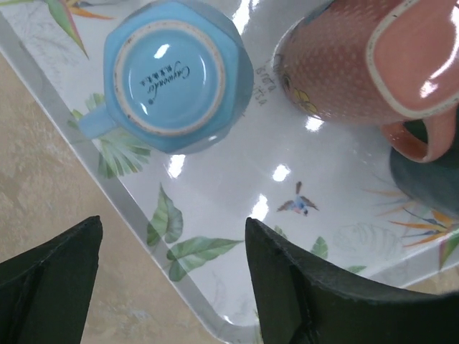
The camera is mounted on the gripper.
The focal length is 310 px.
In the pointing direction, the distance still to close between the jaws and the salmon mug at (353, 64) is 48 mm.
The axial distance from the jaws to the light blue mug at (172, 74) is 35 mm.
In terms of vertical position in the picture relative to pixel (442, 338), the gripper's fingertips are further up.
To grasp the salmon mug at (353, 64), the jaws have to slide right.
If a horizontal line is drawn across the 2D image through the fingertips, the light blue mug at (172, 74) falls above it.
